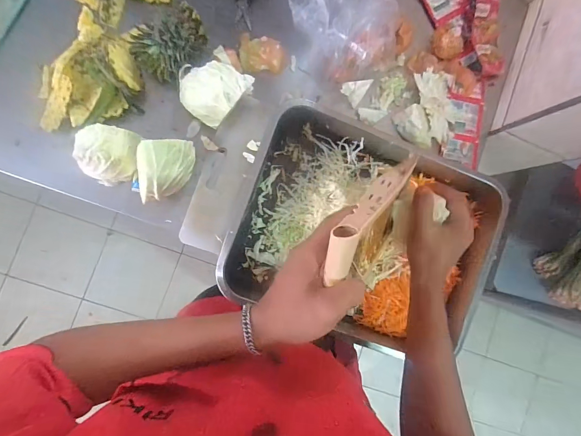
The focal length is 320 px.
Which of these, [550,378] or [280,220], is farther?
[550,378]

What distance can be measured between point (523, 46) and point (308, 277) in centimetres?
68.2

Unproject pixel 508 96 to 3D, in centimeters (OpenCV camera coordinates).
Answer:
(43.0, -23.9, 63.4)

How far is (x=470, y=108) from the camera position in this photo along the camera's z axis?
0.64 meters

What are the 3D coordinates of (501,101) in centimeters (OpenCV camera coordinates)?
(42.4, -23.4, 64.9)

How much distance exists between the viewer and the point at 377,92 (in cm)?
62.2

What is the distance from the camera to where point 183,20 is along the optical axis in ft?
1.69

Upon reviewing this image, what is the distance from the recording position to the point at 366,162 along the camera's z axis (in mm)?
588

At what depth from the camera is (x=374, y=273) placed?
1.902ft

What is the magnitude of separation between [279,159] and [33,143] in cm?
42.4

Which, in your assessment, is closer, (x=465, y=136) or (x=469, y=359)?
(x=465, y=136)

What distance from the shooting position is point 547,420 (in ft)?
5.24

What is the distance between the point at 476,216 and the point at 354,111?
29.9cm

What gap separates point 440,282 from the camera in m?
0.41

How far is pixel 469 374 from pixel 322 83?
1.85m

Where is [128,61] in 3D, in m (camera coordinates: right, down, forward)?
(-0.263, -0.254, 0.523)

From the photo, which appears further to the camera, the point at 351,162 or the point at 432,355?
the point at 351,162

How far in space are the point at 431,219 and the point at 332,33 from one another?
1.102 feet

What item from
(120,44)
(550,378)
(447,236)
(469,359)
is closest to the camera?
(447,236)

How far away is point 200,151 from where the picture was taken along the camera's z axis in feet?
1.85

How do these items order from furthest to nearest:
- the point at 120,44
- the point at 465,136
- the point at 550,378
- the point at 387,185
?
the point at 550,378 > the point at 465,136 > the point at 120,44 > the point at 387,185

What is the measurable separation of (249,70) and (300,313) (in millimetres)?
467

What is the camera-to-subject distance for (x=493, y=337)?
5.406 ft
